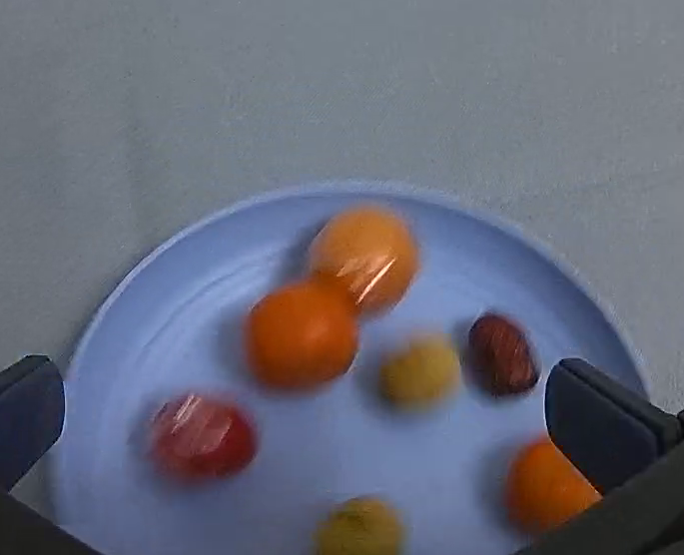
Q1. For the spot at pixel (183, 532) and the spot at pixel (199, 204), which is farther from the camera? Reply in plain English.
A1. The spot at pixel (199, 204) is further away.

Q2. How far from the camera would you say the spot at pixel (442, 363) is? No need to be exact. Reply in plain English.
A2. 251 mm or so.

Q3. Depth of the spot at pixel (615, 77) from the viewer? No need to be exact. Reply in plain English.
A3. Around 357 mm.

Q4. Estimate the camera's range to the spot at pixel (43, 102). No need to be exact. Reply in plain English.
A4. The depth is 316 mm.

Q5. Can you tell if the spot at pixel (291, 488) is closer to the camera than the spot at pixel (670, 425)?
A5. No

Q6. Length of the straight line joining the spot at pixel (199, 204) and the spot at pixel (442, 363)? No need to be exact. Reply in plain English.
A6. Around 117 mm, point to point.

